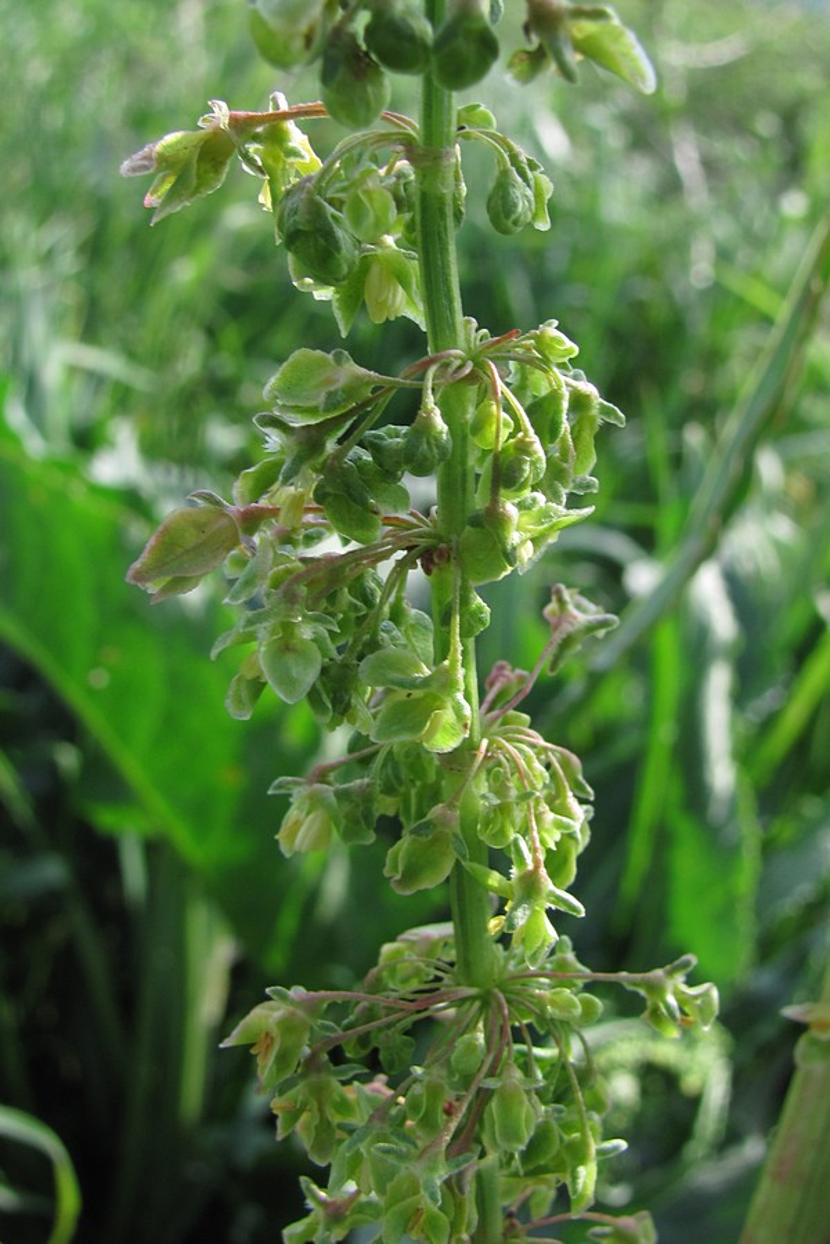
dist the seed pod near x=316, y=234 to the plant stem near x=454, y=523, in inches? I'd say 0.7 in.
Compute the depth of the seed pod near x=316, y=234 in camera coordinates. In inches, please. Its depth is about 4.0 in.
